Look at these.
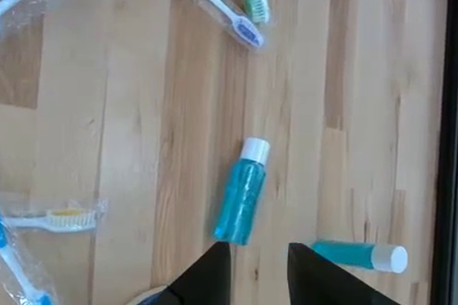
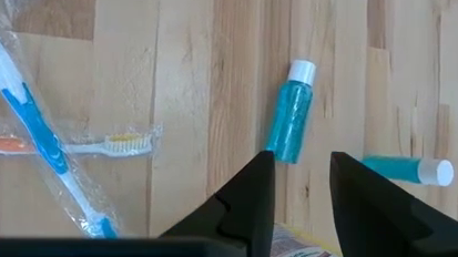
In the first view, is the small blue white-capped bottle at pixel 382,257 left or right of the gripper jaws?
Right
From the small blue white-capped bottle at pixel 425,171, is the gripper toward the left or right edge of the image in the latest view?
Left
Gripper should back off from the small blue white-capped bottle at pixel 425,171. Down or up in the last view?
Up
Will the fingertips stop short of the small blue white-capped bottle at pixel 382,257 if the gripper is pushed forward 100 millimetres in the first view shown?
Yes
